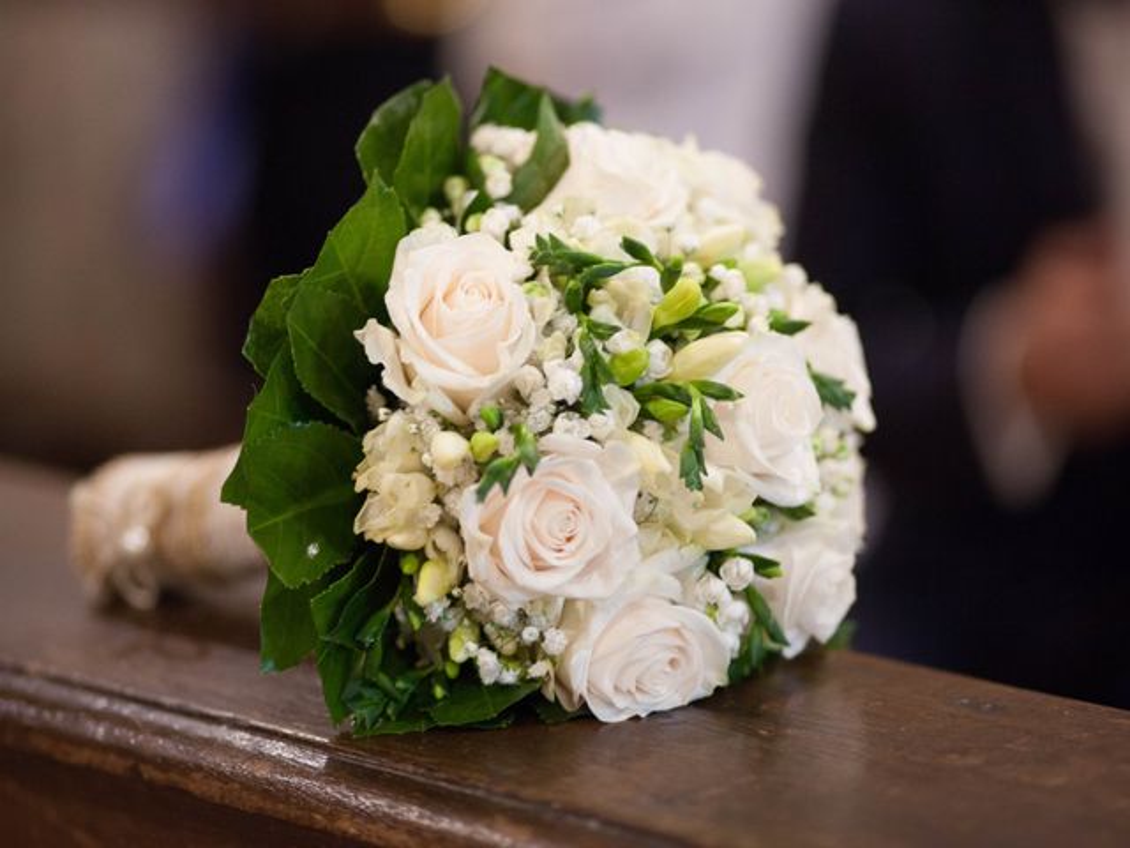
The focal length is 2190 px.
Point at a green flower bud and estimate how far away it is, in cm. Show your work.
Pixel: (705, 355)
Edges: (668, 377), (747, 336)
Size in the image = √((747 − 668)² + (377 − 336)²) = 89 px
Actual size ≈ 3.0 cm
Distance = focal length × actual size / size in the image = 2190 × 3.0 / 89 = 73.8 cm
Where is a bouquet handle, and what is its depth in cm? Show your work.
Pixel: (158, 527)
Edges: (71, 545), (242, 511)
Size in the image = √((242 − 71)² + (545 − 511)²) = 174 px
Actual size ≈ 7.7 cm
Distance = focal length × actual size / size in the image = 2190 × 7.7 / 174 = 96.9 cm
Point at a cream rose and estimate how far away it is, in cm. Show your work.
Pixel: (452, 322)
Edges: (435, 410), (472, 234)
Size in the image = √((472 − 435)² + (410 − 234)²) = 180 px
Actual size ≈ 5.8 cm
Distance = focal length × actual size / size in the image = 2190 × 5.8 / 180 = 70.6 cm
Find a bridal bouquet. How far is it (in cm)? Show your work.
Pixel: (548, 426)
Edges: (479, 723), (611, 129)
Size in the image = √((611 − 479)² + (723 − 129)²) = 608 px
Actual size ≈ 20.3 cm
Distance = focal length × actual size / size in the image = 2190 × 20.3 / 608 = 73.1 cm
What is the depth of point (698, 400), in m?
0.718
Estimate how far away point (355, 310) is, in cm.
74.3
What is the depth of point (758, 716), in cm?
74.2
